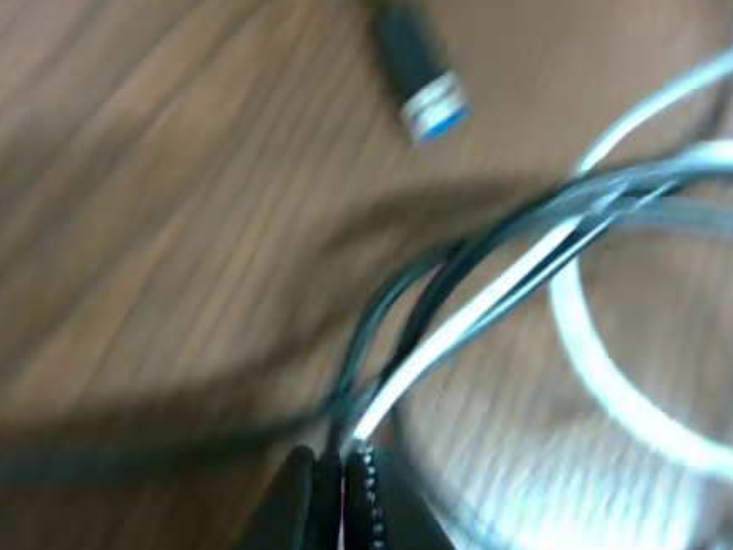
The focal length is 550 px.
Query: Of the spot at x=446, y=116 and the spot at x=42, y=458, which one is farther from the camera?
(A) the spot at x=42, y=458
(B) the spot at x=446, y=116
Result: (B)
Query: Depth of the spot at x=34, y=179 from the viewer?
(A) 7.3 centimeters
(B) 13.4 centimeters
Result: (B)
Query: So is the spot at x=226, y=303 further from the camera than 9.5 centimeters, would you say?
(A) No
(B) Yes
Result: (B)
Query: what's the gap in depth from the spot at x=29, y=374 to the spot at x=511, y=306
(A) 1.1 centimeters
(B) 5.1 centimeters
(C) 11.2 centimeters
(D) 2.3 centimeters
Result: (D)
